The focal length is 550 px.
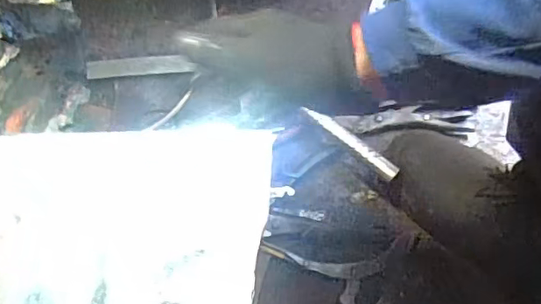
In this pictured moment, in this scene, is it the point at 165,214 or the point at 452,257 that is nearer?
the point at 165,214

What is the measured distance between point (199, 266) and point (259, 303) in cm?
28.9

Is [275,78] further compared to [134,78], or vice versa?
[134,78]

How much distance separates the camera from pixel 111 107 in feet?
2.330

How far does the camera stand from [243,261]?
0.371 meters

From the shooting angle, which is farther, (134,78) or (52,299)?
(134,78)

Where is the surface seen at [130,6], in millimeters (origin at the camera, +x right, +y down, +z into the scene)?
(-190, -197, 760)

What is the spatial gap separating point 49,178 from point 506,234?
0.465m

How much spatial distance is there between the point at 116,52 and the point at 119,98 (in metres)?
0.069

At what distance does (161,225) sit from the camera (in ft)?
1.224

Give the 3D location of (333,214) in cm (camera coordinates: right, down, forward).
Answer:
(7.9, 7.8, 68.0)

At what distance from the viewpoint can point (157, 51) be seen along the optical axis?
2.435ft

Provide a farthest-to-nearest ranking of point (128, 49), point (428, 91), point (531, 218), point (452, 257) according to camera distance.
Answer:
1. point (128, 49)
2. point (452, 257)
3. point (531, 218)
4. point (428, 91)

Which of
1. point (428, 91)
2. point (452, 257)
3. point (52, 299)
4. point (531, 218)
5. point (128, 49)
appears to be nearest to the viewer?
point (52, 299)

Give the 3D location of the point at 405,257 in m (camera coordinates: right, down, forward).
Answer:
(0.162, 0.127, 0.654)

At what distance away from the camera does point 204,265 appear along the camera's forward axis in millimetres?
368

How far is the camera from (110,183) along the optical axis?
384 mm

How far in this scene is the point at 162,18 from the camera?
749mm

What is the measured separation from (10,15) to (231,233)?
0.479 metres

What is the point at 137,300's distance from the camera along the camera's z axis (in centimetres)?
35.8

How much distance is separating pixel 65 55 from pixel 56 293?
1.402 feet

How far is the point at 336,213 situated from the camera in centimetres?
68.0

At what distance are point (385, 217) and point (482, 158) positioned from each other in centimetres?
13.2
